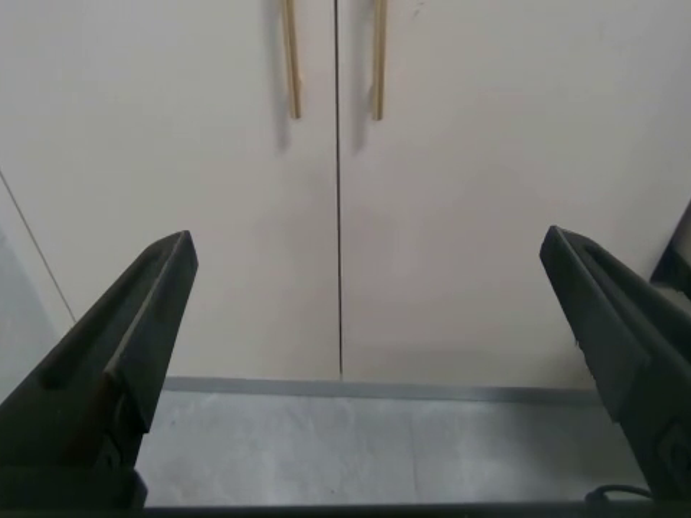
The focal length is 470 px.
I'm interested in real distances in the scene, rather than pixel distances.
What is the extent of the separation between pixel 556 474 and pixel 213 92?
29.40 inches

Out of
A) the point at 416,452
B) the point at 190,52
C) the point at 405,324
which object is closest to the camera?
the point at 190,52

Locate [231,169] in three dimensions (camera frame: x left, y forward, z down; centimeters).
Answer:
(12.9, 52.6, -10.1)

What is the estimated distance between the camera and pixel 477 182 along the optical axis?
0.529 metres

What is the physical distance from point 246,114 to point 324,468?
56.0 cm

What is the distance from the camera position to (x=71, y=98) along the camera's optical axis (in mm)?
481

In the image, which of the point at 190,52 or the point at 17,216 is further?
the point at 17,216

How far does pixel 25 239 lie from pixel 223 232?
0.856ft

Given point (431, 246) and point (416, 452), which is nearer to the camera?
point (431, 246)

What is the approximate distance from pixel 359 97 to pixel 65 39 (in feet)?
0.954

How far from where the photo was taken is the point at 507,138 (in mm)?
497

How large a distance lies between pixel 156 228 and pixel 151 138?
0.389 feet

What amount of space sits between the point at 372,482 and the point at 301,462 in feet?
0.387

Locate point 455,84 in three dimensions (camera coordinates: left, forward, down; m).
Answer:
(-0.108, 0.464, -0.172)

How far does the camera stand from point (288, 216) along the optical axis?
1.849ft

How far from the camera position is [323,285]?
0.630 meters

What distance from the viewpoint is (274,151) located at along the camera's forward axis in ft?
1.685

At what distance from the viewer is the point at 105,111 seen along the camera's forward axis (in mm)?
488

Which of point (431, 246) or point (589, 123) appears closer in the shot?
point (589, 123)

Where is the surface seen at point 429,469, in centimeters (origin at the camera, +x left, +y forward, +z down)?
(-13.5, 74.9, 34.1)

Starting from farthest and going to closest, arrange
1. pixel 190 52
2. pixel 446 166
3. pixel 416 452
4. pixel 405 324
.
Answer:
1. pixel 416 452
2. pixel 405 324
3. pixel 446 166
4. pixel 190 52

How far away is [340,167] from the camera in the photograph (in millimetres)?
523

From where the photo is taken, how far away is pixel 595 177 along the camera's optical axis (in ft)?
1.712
